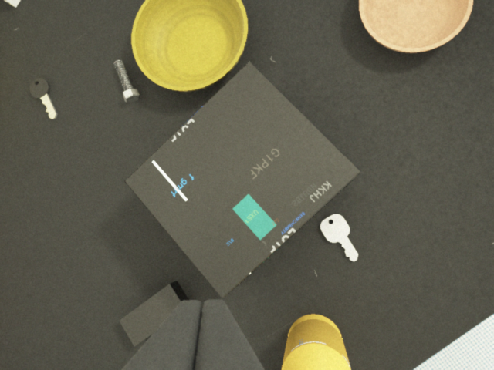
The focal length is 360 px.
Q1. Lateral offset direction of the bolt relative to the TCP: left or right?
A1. left

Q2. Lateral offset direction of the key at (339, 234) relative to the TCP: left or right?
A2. right

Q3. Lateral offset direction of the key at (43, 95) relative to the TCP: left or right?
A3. left

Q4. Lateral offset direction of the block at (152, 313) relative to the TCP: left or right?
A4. left

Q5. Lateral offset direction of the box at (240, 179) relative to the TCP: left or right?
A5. right

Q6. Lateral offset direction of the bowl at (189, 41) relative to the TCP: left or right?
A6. left

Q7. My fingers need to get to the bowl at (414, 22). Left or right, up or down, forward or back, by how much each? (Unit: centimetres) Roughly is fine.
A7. right: 16 centimeters, then up: 14 centimeters, then forward: 18 centimeters

